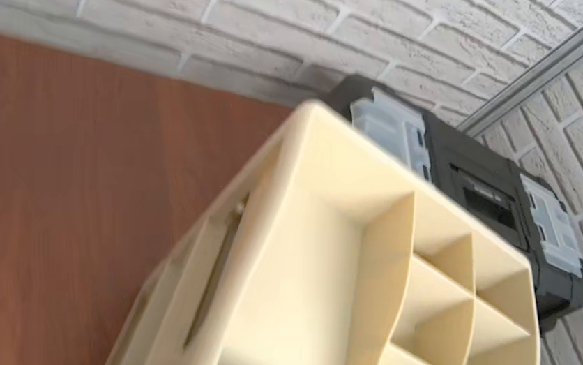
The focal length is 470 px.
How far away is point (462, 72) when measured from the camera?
0.803m

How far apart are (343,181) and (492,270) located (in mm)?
123

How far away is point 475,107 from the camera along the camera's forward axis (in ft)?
2.977

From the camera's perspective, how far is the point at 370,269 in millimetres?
294

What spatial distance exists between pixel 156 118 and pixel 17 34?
0.176 m

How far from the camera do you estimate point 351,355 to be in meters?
0.266

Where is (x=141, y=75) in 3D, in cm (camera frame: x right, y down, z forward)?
(-18.5, -12.5, 59.2)

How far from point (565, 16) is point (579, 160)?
0.226 metres

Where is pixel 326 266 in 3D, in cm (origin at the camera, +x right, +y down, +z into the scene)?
(2.2, 4.8, 29.0)

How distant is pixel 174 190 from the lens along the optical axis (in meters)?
0.542

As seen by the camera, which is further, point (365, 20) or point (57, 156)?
point (365, 20)

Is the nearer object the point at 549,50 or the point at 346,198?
the point at 346,198

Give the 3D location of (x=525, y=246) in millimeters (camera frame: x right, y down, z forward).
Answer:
(288, 74, 563)

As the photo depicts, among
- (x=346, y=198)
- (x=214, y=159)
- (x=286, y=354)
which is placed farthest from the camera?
(x=214, y=159)

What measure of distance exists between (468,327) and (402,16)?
0.492 m

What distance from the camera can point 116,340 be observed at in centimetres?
43.5

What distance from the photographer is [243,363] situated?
23.3 centimetres

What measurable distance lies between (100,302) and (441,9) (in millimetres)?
562

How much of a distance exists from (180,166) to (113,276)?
0.147 meters

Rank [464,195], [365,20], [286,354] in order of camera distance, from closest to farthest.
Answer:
[286,354] → [464,195] → [365,20]

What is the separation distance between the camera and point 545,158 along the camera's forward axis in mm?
828

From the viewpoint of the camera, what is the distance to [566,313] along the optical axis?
0.601m

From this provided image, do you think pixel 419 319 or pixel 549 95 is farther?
pixel 549 95
